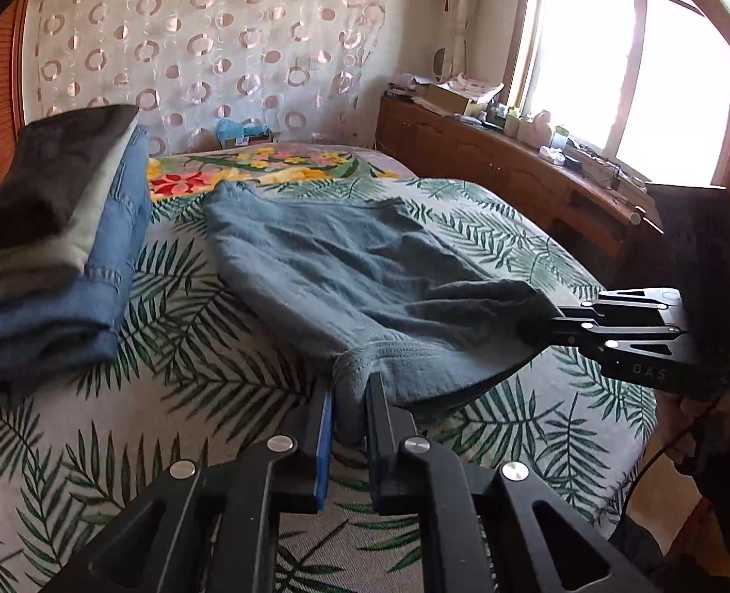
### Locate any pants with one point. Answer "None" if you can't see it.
column 358, row 264

